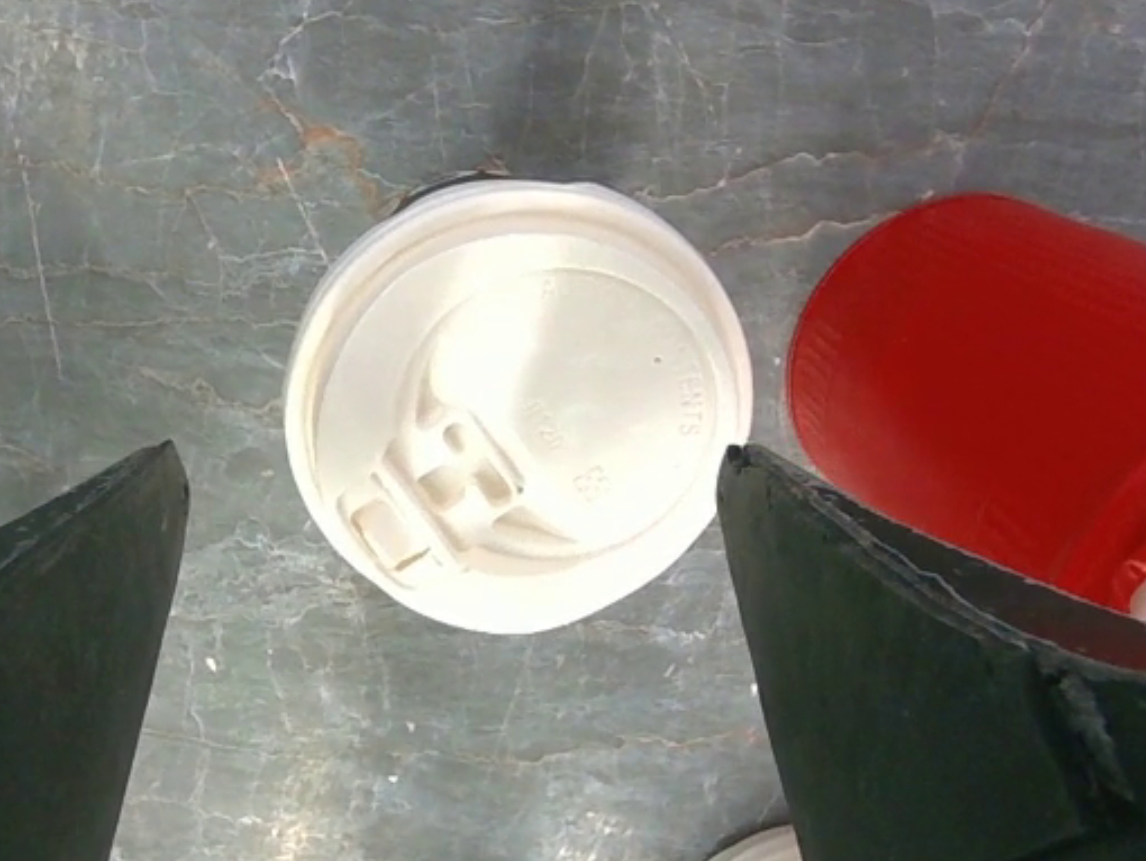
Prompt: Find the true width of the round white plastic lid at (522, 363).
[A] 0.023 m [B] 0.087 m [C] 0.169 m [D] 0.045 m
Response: B

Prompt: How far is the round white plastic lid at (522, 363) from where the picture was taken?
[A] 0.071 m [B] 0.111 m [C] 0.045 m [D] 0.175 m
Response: D

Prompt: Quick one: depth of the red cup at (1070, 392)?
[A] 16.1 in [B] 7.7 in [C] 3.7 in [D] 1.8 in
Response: B

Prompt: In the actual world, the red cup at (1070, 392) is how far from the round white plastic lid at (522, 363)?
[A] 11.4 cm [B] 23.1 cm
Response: A

